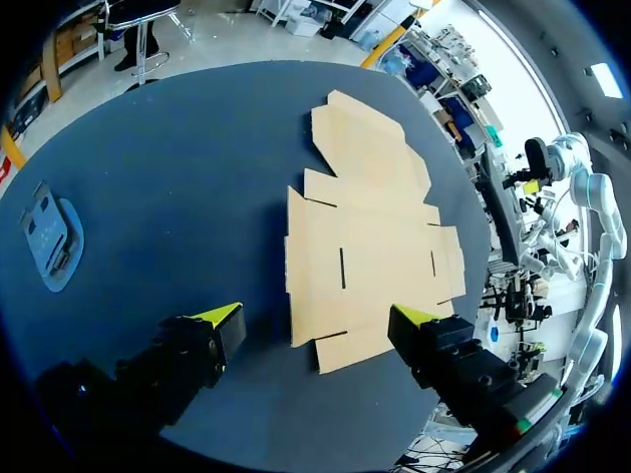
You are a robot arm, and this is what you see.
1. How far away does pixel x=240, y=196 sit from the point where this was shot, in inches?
The camera is 7.5 in from pixel x=240, y=196.
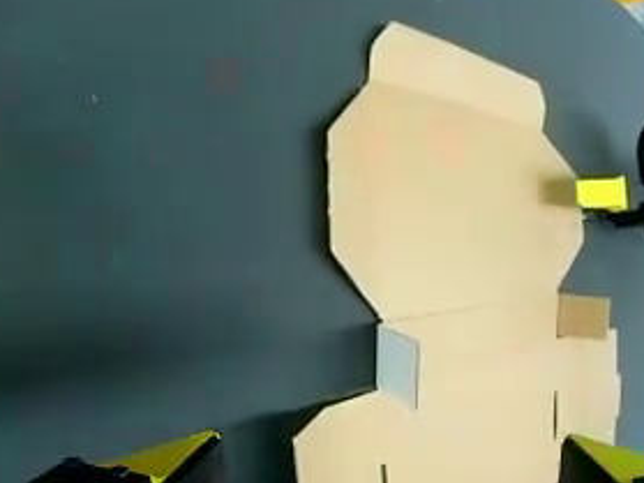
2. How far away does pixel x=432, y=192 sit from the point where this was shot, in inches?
The camera is 11.5 in from pixel x=432, y=192.
